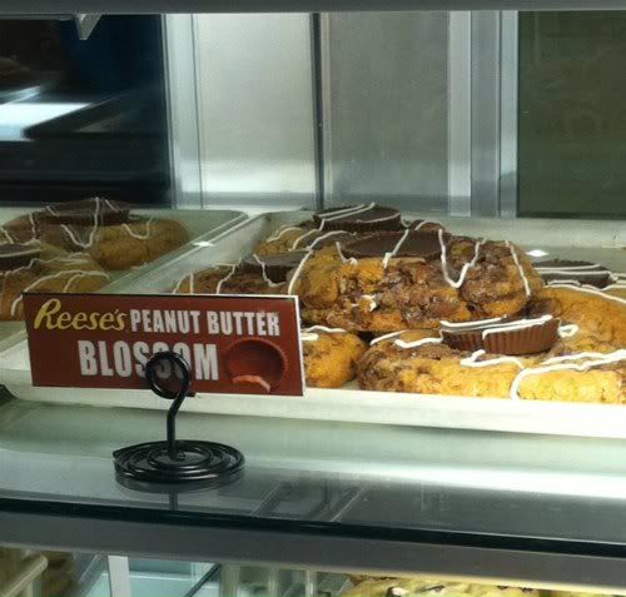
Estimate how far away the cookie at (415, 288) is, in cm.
76.9
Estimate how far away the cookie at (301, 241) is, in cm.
82.1
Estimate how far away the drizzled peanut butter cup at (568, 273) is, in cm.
79.5
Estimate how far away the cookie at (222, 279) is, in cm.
79.7
